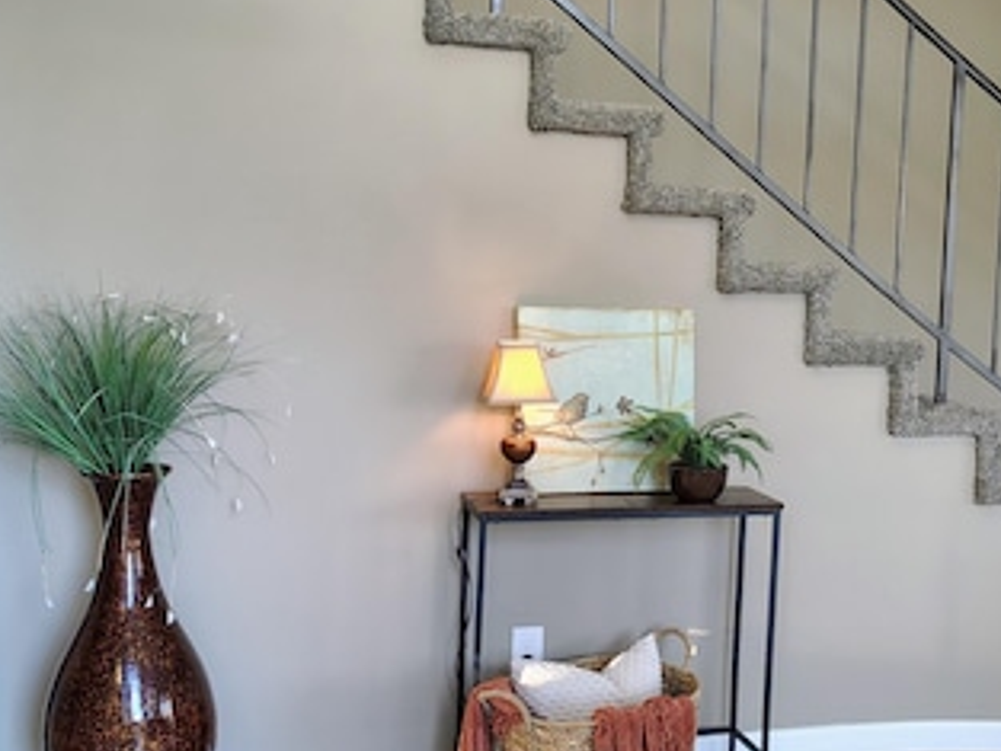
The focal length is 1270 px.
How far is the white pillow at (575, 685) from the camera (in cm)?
305.3
